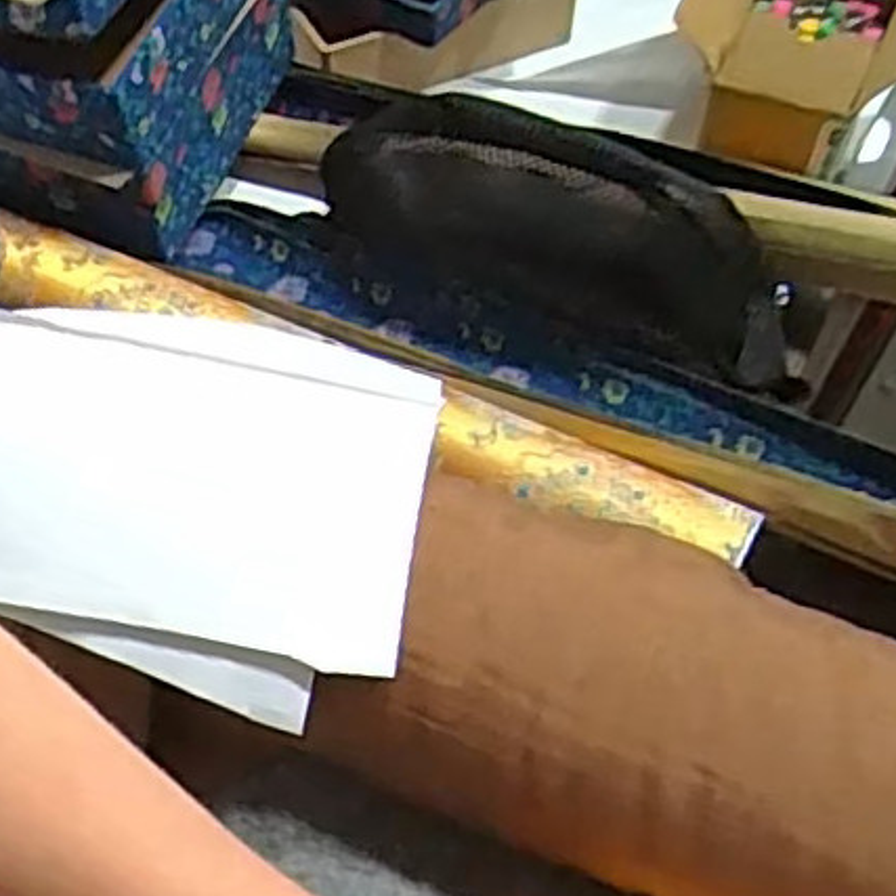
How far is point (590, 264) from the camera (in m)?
0.606
